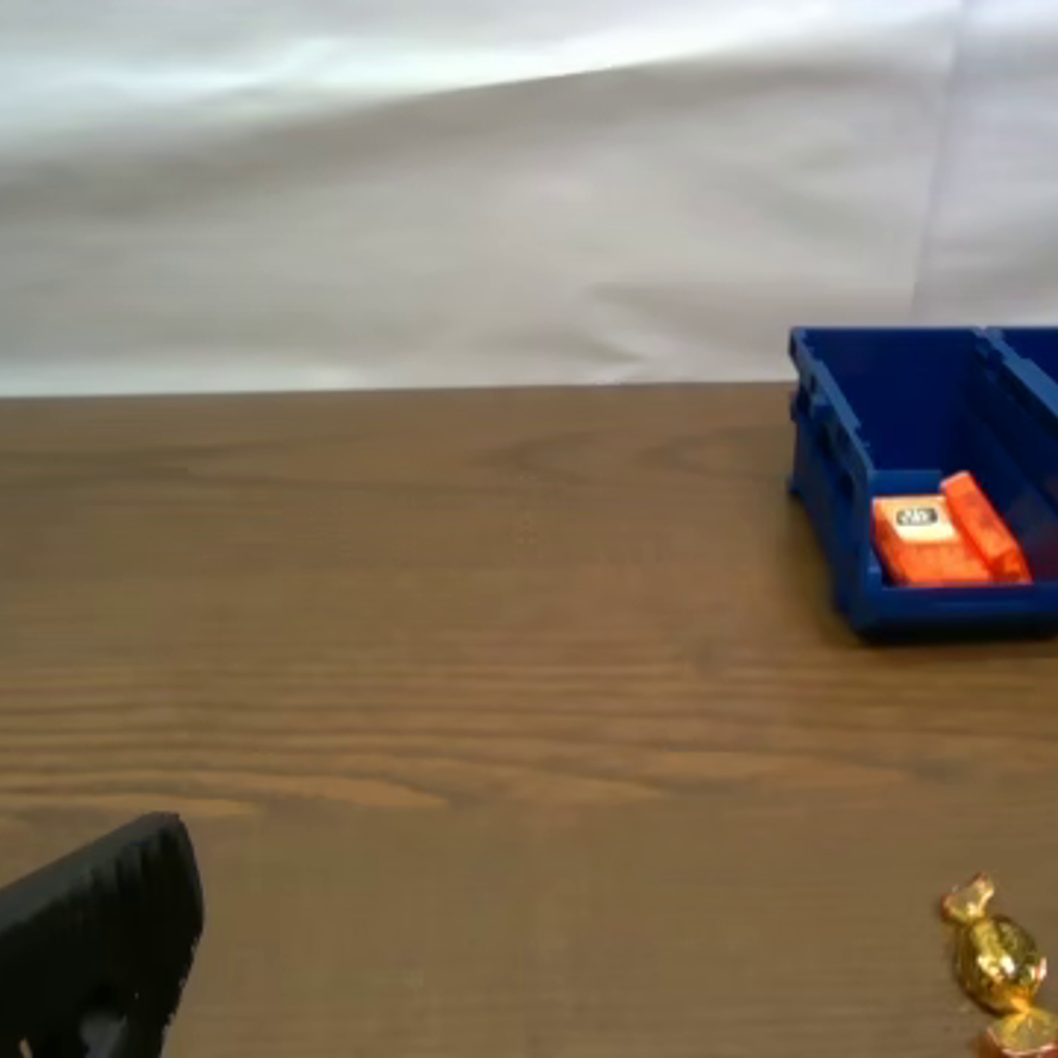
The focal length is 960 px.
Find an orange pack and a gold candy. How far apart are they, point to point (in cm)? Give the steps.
Orange pack: pixel (974, 515), depth ≈ 40.3 cm
Gold candy: pixel (1000, 968), depth ≈ 25.8 cm
Offset in the image plane ≈ 13.3 cm
Depth offset = 40.3 - 25.8 = 14.5 cm
Total distance = √(offset in the image plane² + depth offset²) = √(13.3² + 14.5²) = 19.7 cm
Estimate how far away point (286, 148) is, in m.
0.55
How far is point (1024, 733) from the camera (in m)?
0.35
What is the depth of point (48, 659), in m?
0.39
